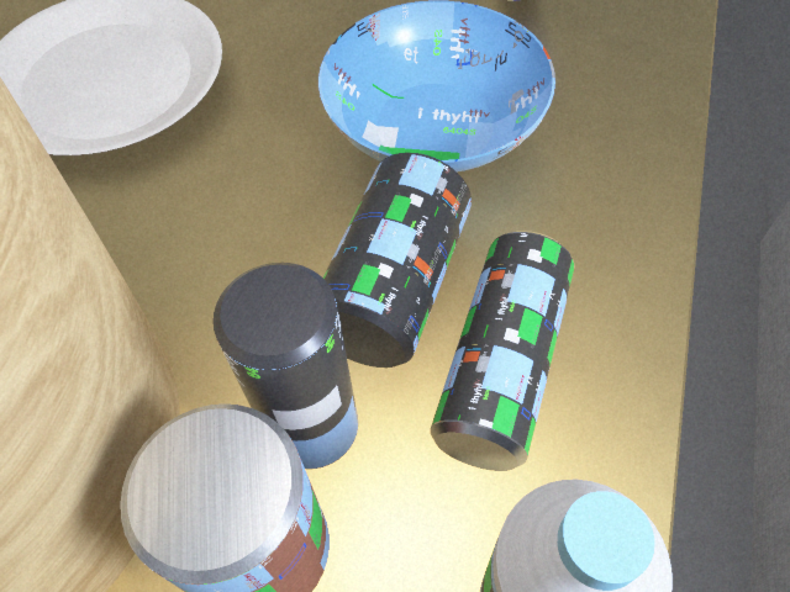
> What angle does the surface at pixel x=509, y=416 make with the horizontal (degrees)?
~27°
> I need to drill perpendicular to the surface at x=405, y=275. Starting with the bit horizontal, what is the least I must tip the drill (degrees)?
~57°
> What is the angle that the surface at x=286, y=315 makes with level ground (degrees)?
~0°
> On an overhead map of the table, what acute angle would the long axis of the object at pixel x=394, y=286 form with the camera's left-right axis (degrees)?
~70°
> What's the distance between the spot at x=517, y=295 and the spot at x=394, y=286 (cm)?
~6.9 cm
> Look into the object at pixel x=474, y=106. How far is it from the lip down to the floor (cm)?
~4.7 cm
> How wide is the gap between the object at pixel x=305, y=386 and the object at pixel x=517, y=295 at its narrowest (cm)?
~4.2 cm
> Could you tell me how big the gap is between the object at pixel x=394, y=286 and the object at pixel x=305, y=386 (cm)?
~1.9 cm
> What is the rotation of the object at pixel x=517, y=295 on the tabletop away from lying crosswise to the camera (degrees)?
~71°
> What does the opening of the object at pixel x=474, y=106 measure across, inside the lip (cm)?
~16.1 cm
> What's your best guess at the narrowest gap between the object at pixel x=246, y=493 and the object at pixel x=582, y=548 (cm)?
~7.9 cm
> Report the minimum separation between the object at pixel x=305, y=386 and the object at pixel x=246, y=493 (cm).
~0.9 cm
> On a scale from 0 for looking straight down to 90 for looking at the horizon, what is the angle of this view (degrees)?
~32°
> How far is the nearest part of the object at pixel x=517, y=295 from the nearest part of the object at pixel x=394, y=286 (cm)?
~2.0 cm
